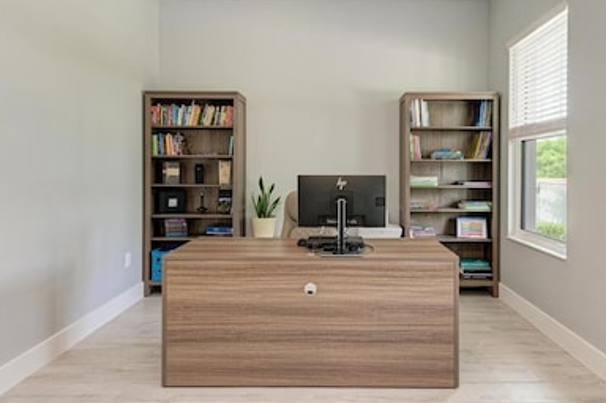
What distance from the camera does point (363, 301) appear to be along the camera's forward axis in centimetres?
244

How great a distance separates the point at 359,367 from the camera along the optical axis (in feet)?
8.12

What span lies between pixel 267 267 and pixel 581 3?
8.03 feet

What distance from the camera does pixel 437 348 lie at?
2.44 m

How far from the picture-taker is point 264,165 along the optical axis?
4.57 m

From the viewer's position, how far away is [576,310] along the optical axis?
9.16 feet

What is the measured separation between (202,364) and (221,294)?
39 centimetres

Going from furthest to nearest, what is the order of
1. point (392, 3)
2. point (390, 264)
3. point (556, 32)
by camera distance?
1. point (392, 3)
2. point (556, 32)
3. point (390, 264)

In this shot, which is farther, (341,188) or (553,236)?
(553,236)

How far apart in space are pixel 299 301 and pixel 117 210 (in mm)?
2047

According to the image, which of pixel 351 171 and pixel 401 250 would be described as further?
pixel 351 171

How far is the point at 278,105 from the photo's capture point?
451 cm

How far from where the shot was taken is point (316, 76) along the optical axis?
446 centimetres

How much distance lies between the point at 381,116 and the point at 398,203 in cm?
88

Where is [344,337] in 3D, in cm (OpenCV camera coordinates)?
(23, 71, 247)

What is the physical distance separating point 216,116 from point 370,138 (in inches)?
58.8

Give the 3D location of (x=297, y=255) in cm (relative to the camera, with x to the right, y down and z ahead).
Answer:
(-2, 28, 250)

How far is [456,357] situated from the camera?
7.97ft

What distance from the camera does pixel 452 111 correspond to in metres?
4.34

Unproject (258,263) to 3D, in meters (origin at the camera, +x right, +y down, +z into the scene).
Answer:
(-0.23, 0.32, 2.45)

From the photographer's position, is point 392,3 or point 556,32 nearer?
point 556,32

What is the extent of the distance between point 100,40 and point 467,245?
3.63 metres

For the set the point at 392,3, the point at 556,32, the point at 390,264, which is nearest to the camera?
the point at 390,264
